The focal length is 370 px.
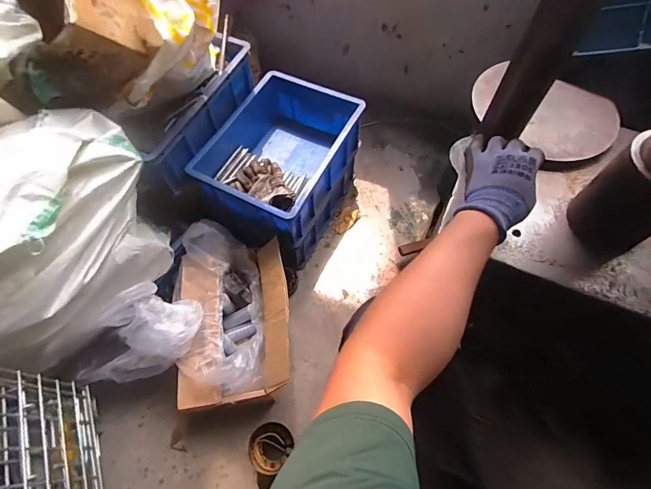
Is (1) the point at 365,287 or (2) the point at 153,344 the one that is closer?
(2) the point at 153,344

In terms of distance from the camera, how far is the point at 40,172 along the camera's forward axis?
1.820ft

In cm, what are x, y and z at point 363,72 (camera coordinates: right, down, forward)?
(12.9, -58.9, 127.0)

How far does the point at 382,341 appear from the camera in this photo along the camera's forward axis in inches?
15.10

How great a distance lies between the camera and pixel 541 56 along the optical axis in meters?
0.468

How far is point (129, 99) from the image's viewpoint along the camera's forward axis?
762 mm

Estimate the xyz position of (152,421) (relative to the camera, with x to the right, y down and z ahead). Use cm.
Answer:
(-40.6, 41.5, 87.1)

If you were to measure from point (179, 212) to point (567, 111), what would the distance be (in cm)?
88.3

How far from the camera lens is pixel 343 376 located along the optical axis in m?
0.345

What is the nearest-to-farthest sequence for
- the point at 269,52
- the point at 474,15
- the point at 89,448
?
the point at 89,448 → the point at 474,15 → the point at 269,52

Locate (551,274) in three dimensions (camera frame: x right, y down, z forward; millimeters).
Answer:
(341, 46, 561)

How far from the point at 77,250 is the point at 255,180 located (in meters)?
0.413

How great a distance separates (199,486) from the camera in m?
0.803

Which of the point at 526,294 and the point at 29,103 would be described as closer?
the point at 29,103

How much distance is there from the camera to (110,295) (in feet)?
2.420

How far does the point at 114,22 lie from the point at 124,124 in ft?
0.642

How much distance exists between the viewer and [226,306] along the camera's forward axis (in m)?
0.915

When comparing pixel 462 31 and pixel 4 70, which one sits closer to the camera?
pixel 4 70

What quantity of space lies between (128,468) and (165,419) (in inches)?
4.61

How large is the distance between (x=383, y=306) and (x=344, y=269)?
0.640m

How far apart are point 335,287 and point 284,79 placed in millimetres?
588

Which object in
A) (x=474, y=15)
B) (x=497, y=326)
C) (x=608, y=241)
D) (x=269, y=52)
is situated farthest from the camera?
(x=269, y=52)

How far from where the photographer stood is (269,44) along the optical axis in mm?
1336
